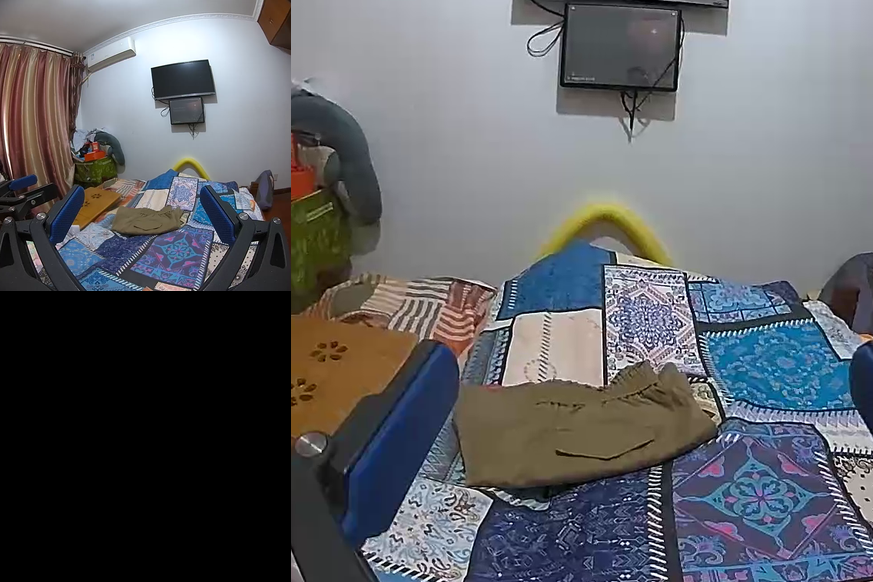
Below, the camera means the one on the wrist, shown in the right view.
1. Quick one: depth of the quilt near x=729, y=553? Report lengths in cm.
Roughly 36.4 cm.
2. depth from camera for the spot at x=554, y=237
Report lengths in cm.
Roughly 173.7 cm.
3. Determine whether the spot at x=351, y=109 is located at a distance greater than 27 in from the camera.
Yes.
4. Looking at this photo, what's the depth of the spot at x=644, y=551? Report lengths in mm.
Roughly 375 mm.
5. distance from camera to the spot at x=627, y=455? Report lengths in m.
Roughly 0.531 m.
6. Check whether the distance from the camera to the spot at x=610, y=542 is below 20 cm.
No.
